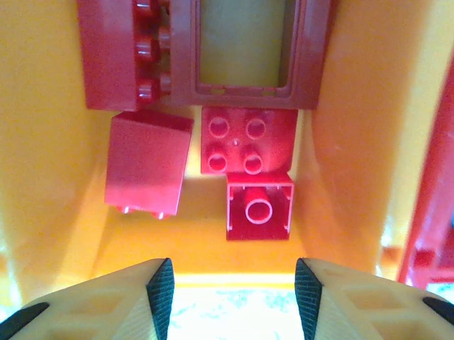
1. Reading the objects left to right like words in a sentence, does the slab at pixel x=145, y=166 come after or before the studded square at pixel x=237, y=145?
before
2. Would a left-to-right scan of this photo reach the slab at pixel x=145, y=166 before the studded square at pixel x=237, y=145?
yes
